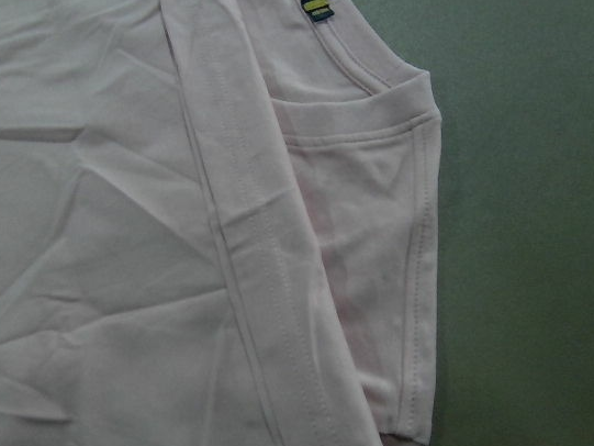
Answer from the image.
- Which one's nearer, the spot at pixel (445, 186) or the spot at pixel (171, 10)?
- The spot at pixel (445, 186)
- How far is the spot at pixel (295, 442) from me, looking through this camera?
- 7.4 inches
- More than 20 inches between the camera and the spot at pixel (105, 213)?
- Nope
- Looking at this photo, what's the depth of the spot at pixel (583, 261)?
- 7.8 inches
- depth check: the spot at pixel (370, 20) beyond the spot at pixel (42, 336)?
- Yep
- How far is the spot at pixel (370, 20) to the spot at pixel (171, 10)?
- 3.8 inches
